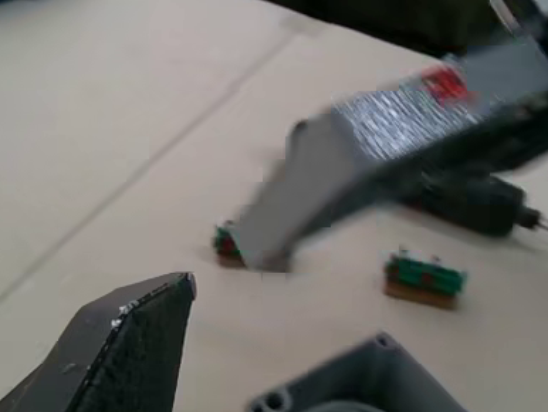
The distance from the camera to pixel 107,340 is seven centimetres.
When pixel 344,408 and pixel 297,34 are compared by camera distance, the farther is pixel 297,34.
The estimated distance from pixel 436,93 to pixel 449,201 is twenty-four centimetres.
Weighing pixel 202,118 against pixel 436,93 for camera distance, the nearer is pixel 436,93.
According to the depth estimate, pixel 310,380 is twenty-two centimetres from the camera.
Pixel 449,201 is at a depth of thirty-eight centimetres.
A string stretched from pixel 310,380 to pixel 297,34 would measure fifty-five centimetres.
